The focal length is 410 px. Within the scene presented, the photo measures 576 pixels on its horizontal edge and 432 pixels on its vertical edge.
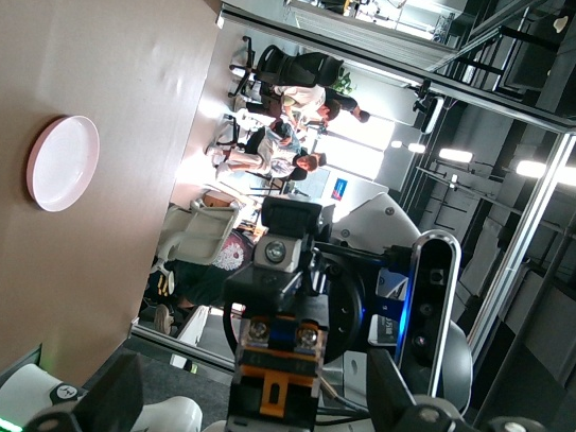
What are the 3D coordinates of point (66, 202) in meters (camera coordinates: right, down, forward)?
(-0.429, -0.027, 0.785)

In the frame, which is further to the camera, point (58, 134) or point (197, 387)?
point (197, 387)

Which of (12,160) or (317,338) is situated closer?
(317,338)

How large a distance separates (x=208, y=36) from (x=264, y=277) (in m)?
1.225

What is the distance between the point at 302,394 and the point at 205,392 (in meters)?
1.314

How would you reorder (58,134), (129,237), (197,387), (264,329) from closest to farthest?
(264,329), (58,134), (129,237), (197,387)

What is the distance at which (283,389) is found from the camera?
19.5 centimetres

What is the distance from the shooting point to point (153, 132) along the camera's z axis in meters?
1.103

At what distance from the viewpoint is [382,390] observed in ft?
0.415

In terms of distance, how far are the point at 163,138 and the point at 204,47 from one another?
0.318 metres

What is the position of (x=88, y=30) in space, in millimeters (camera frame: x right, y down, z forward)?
(-344, -320, 692)

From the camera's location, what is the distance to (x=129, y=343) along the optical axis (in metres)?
1.446

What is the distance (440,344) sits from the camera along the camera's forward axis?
0.244m

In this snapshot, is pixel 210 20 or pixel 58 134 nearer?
pixel 58 134

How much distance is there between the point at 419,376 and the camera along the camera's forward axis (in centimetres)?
24.6

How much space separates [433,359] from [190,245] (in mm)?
1905

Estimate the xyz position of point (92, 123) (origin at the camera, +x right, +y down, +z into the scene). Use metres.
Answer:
(-0.375, -0.177, 0.777)

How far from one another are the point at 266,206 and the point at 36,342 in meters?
0.890

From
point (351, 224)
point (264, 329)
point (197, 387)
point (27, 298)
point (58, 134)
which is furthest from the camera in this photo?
point (197, 387)

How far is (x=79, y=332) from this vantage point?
3.544ft

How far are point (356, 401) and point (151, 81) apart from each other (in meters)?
0.907

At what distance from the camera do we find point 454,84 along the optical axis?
1292mm

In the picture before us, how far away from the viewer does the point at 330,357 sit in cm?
26.6
